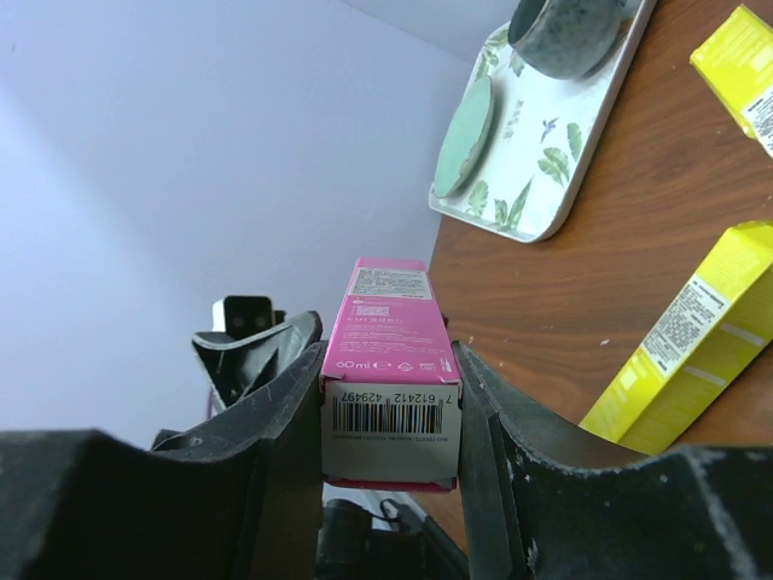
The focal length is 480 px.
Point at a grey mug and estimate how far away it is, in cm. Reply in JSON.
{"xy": [562, 36], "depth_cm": 44.2}
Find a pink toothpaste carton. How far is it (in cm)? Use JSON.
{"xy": [390, 383], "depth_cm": 11.5}
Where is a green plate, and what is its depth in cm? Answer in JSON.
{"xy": [471, 123], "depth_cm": 77.0}
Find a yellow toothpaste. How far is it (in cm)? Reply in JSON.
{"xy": [733, 61], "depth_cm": 28.8}
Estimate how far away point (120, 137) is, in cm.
71.7
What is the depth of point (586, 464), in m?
0.041
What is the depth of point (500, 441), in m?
0.078
